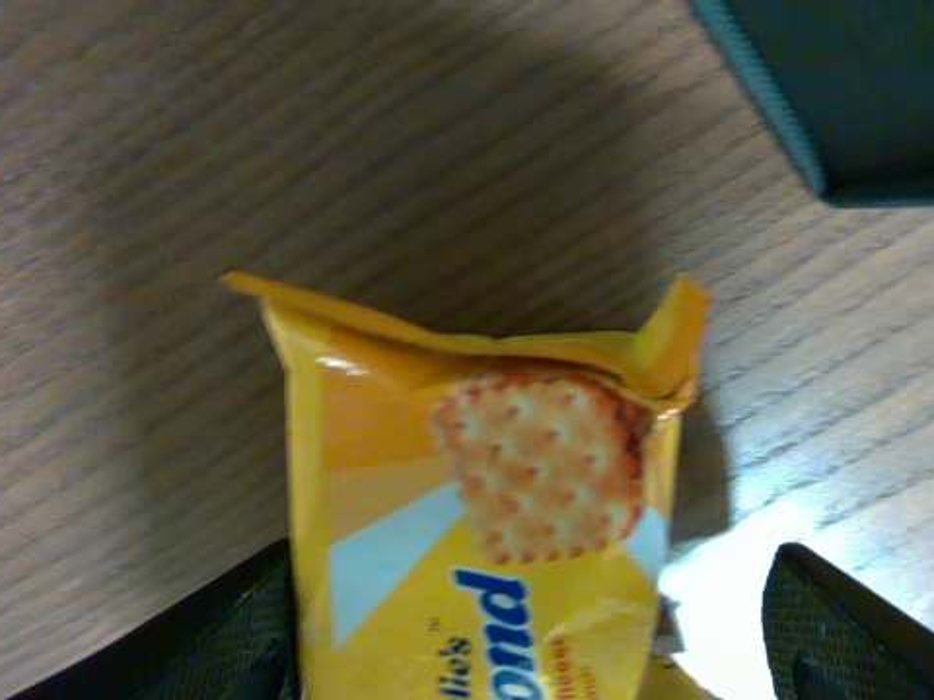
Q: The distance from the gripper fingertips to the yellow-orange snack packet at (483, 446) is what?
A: Around 0.031 metres.
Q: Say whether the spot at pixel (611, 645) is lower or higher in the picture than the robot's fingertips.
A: Lower.
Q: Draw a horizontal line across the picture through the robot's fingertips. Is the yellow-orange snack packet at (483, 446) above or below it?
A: Above.
